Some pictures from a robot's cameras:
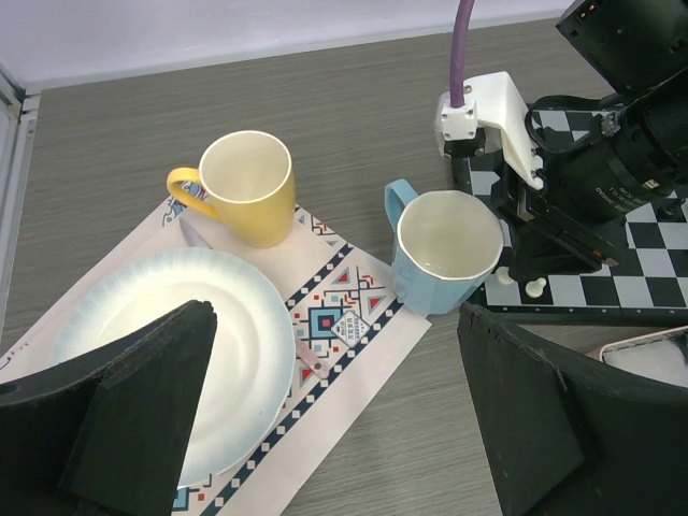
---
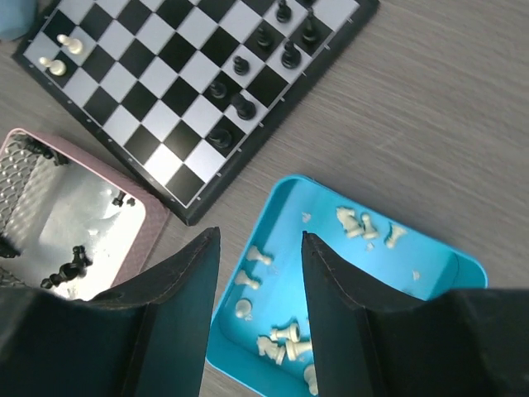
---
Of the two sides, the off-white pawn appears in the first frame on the right.
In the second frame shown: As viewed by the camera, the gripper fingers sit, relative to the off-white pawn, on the right.
